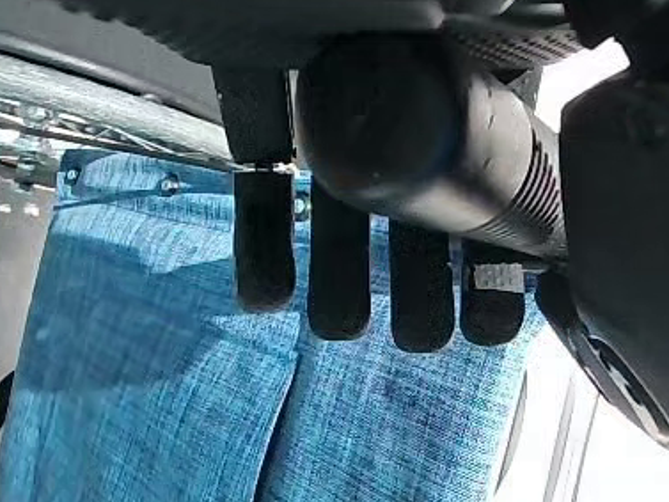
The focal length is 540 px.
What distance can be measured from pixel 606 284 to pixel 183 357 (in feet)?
0.874

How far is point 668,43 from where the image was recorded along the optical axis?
51mm

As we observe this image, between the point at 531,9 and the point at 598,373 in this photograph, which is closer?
the point at 531,9

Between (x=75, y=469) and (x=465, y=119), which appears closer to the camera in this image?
(x=465, y=119)

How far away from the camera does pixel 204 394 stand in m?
0.285

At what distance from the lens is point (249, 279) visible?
0.481 ft

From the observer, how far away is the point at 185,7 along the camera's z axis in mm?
60

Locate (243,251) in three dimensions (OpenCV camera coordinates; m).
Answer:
(-0.023, 0.000, 0.145)

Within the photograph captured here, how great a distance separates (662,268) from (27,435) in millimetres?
450

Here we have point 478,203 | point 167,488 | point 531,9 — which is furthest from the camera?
point 167,488

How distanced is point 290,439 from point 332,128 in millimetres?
198

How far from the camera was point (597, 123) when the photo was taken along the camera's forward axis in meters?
0.060

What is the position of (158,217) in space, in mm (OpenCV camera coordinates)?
(-108, -21, 350)

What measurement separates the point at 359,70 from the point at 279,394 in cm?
20.4

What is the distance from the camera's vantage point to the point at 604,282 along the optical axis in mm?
71

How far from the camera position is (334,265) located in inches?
5.56

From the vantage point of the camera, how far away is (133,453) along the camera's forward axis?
31.6 cm

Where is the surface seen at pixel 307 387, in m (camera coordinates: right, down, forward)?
(-0.011, 0.062, 0.247)

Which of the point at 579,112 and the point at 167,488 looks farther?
the point at 167,488

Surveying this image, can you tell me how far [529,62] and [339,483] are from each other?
19.3cm

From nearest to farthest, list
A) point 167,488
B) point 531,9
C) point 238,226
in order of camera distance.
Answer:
point 531,9 → point 238,226 → point 167,488

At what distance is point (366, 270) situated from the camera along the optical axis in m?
0.144
